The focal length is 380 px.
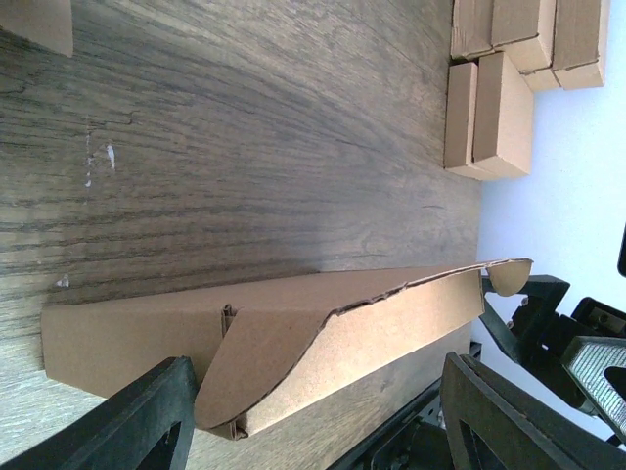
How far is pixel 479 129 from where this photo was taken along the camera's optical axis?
1.639 feet

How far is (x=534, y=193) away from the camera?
0.652 metres

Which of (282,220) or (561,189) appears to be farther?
(561,189)

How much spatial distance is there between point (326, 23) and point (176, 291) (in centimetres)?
23.9

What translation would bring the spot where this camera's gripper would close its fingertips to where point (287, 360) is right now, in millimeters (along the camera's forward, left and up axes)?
(0, 8, 4)

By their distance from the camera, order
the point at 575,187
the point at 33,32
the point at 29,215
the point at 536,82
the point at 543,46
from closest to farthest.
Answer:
the point at 33,32
the point at 29,215
the point at 543,46
the point at 536,82
the point at 575,187

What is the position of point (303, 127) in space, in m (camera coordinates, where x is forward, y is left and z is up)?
(0.296, 0.010, 0.085)

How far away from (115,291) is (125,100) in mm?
96

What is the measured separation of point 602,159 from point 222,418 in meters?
0.708

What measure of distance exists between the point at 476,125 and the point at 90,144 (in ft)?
1.523

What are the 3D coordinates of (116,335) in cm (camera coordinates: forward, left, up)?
(13.1, 6.9, -3.3)

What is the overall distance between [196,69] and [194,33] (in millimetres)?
19

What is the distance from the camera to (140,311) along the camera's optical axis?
12.5 centimetres

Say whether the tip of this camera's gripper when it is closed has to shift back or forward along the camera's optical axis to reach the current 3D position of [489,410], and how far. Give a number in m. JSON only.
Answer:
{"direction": "back", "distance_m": 0.027}

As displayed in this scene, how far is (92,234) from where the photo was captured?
183mm

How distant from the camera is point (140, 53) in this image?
0.639 ft

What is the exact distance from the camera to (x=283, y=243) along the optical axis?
11.30 inches

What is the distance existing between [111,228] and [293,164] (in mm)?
140

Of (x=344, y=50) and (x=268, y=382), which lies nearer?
(x=268, y=382)

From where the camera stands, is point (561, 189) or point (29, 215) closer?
point (29, 215)

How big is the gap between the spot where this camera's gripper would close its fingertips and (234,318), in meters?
0.029

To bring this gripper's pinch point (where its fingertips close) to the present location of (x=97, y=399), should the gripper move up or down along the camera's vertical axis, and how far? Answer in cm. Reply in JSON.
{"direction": "down", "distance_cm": 4.6}

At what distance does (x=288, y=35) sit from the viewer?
0.275 meters

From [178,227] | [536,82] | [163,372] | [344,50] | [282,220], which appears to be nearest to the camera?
[163,372]

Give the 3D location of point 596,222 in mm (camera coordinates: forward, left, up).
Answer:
(602, -443, 25)

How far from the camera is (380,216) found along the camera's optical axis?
0.397 metres

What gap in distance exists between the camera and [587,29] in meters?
0.499
